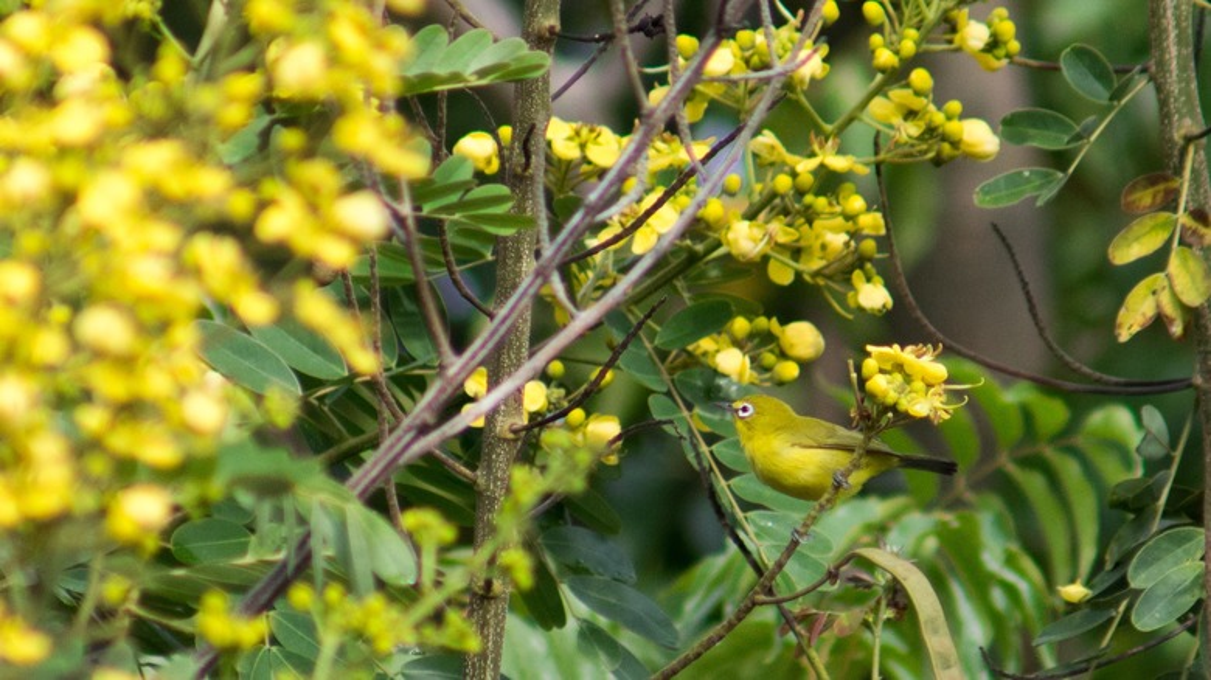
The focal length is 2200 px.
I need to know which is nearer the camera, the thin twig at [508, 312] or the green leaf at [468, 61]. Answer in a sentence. Between the thin twig at [508, 312] and the green leaf at [468, 61], the one closer to the camera is the thin twig.
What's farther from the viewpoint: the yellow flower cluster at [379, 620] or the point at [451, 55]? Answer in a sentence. Of the yellow flower cluster at [379, 620] and the point at [451, 55], the more remote from the camera is the point at [451, 55].
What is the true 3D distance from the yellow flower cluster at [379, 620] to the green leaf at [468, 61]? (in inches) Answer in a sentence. The direct distance between the yellow flower cluster at [379, 620] and the green leaf at [468, 61] works out to 15.7 in.
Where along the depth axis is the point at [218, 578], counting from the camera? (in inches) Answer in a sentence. From where the picture was taken, the point at [218, 578] is about 45.3 in away.
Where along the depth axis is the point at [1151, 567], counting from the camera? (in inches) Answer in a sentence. The range from the camera to the point at [1151, 567] is 50.8 in.
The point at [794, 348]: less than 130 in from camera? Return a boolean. true
